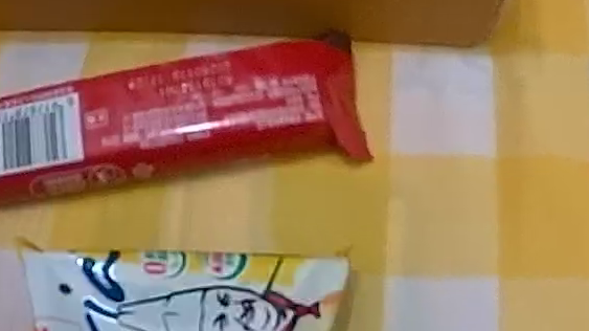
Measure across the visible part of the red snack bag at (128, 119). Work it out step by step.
Real span ≈ 2.8 cm
Opposite edges: (121, 72), (139, 180)
Apparent span = √((139 − 121)² + (180 − 72)²) = 109 px
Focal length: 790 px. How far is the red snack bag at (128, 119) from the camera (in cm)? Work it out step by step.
Depth = focal length × real span ÷ apparent span = 790 × 2.8 ÷ 109 = 20.3 cm
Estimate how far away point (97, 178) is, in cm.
19.6
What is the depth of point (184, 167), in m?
0.195
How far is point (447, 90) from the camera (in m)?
0.197
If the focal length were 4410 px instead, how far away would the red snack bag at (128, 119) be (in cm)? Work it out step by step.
Depth = focal length × real span ÷ apparent span = 4410 × 2.8 ÷ 109 = 113.3 cm
